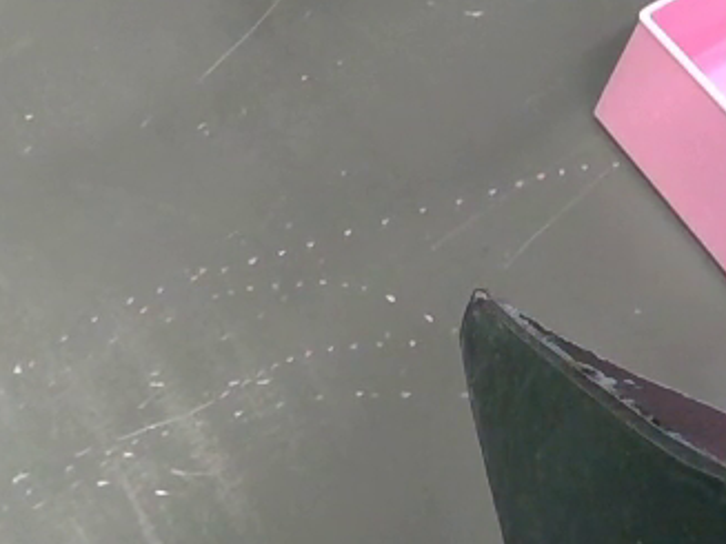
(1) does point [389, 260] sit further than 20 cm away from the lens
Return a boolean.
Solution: true
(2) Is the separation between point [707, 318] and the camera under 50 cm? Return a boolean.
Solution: true
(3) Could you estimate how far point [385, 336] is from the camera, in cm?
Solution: 33.6 cm
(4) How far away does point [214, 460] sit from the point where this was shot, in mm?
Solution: 323 mm
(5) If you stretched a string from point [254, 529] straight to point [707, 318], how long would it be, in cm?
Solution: 18.0 cm
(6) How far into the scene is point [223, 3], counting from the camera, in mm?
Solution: 377 mm
